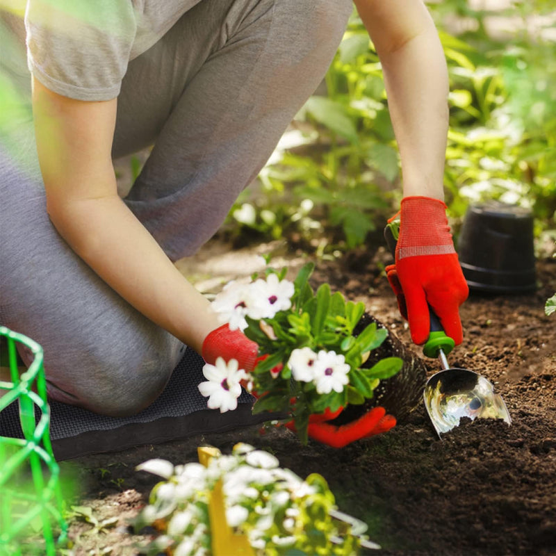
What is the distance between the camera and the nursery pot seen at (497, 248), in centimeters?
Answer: Roughly 164.6 centimeters.
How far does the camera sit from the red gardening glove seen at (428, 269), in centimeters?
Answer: 129.8 centimeters or so.
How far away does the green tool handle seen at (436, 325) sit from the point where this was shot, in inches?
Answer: I'd estimate 52.0 inches.
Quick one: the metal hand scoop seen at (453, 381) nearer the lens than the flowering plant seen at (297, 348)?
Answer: Nope.
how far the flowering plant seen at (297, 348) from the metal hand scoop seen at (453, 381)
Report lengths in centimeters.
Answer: That's roughly 30.2 centimeters.
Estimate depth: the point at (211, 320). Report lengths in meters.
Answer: 1.203 meters or so.
